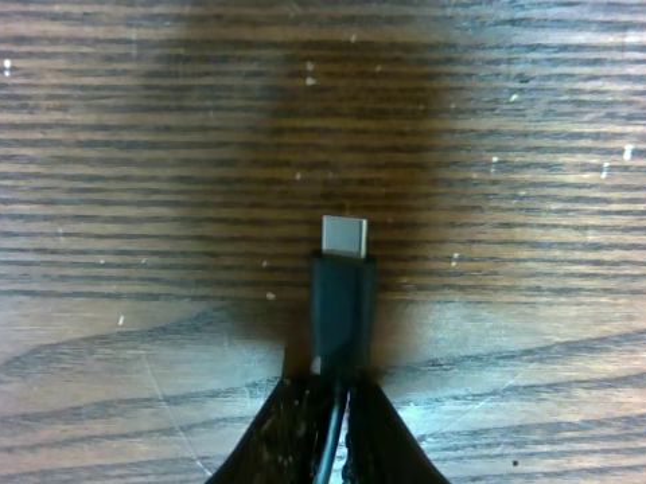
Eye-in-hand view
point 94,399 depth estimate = 102 millimeters
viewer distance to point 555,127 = 71 millimeters
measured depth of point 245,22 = 69 millimeters
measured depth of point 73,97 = 75 millimeters
